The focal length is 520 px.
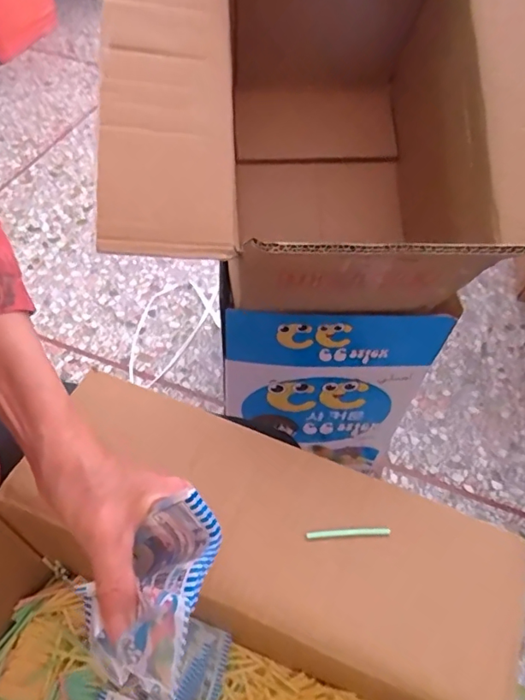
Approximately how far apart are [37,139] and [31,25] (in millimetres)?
584

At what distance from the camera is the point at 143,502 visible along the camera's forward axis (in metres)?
0.299

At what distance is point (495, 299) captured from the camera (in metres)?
1.412

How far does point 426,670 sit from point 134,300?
1.138 meters

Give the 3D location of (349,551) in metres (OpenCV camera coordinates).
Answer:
(0.063, 0.146, 0.376)

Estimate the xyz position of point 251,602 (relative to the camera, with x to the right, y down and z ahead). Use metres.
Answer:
(-0.007, 0.173, 0.356)

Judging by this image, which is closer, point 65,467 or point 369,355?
point 65,467

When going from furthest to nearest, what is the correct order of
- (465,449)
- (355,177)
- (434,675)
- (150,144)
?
(465,449) → (355,177) → (150,144) → (434,675)

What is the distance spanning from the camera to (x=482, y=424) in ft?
3.816

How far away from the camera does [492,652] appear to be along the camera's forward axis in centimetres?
33.7

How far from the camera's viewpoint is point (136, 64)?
0.495 metres

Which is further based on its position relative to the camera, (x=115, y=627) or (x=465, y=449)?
(x=465, y=449)

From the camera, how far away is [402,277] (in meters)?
0.544

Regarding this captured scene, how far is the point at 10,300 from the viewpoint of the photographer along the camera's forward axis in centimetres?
35.0

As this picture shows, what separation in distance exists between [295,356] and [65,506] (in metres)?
0.474

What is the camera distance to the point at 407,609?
1.168 ft

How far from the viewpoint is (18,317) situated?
1.159ft

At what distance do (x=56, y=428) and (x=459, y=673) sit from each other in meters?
0.299

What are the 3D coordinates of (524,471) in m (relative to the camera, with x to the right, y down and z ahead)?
(0.553, 0.257, 1.091)

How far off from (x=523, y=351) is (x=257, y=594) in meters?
1.150

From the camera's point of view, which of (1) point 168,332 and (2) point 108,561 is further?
(1) point 168,332

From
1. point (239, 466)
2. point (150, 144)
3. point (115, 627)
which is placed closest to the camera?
point (115, 627)

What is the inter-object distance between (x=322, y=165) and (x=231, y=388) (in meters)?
0.375
